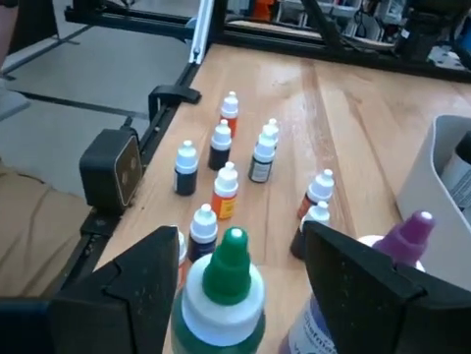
Does pointing the jaws straight at the green-tipped bottle located at (217, 316) require an upward or a downward shift in the gripper camera image? Tell me briefly.
Down from the camera's view.

Determine the left-right offset of the green-tipped bottle located at (217, 316) from the fingertips. Answer in inches. Tell me briefly.
Probably 0.3 in to the left.

distance gripper fingertips→the black-labelled bottle located at (222, 137), in inches? Tell me briefly.
Looks like 7.0 in.

Determine the axial distance between the fingertips and the food coloring bottle located at (226, 182). Answer in inches. Tell me briefly.
4.8 in ahead.

depth of the green-tipped bottle located at (217, 316)
Answer in inches. Tell me briefly.
Approximately 3.7 in.

